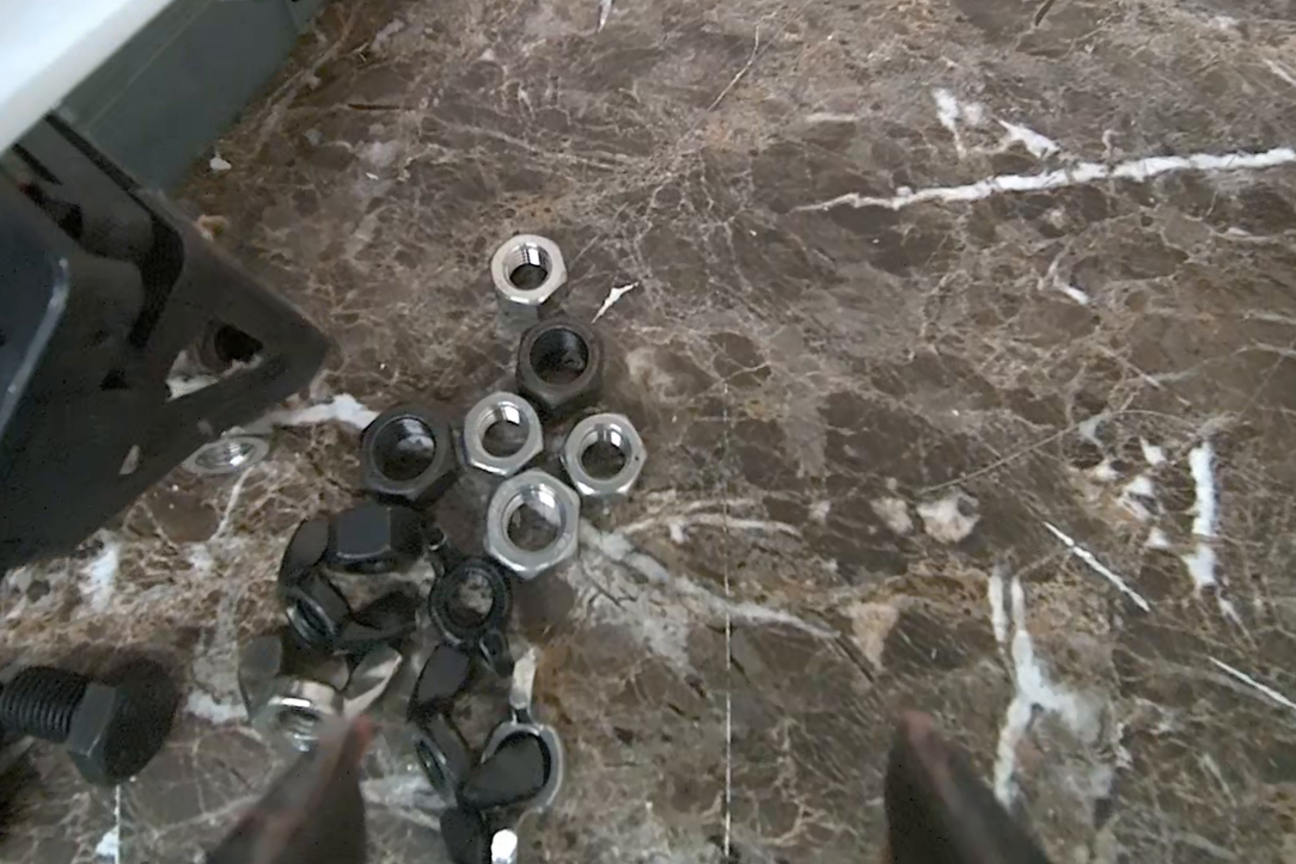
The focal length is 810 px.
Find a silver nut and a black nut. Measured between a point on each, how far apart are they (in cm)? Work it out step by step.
Silver nut: at (533, 507), depth ≈ 21.6 cm
Black nut: at (557, 357), depth ≈ 23.2 cm
Offset in the image plane ≈ 3.7 cm
Depth offset = 23.2 - 21.6 = 1.6 cm
Distance = √(offset in the image plane² + depth offset²) = √(3.7² + 1.6²) = 4.0 cm
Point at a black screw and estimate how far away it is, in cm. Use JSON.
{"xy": [103, 721], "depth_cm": 17.4}
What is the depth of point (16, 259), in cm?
11.8
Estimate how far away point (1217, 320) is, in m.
0.246
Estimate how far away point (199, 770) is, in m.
0.191
